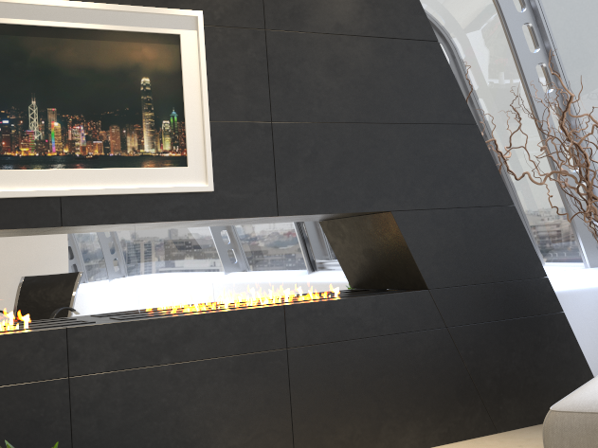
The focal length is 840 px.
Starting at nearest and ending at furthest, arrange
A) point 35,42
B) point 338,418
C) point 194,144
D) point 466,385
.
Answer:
point 35,42
point 194,144
point 338,418
point 466,385

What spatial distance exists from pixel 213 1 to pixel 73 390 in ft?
5.83

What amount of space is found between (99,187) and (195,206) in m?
0.43

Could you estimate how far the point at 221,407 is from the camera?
365cm

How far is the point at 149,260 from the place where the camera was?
393 centimetres

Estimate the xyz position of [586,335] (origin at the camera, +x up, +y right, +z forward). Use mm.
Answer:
(-721, 1857, 5457)

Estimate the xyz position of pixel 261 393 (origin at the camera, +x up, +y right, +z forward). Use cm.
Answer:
(-74, -17, 374)

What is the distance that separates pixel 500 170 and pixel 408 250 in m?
1.79

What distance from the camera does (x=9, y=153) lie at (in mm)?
3302

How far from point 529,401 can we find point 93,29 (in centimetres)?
286

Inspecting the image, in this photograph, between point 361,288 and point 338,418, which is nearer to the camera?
point 338,418

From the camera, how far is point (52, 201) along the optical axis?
3.37 meters

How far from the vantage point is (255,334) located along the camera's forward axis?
3744 millimetres

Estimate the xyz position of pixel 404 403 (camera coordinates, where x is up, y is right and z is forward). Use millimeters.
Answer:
(-858, 506, 4079)

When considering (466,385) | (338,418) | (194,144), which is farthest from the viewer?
(466,385)

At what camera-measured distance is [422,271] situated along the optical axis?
418 cm

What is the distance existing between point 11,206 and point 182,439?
46.8 inches

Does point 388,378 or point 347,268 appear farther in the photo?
point 347,268

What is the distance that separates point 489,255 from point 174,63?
1909 millimetres

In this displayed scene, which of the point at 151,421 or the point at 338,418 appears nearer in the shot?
the point at 151,421

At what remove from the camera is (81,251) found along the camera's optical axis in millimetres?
3787

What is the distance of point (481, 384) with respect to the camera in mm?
4304

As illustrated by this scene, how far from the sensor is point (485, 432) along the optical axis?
4.29 meters
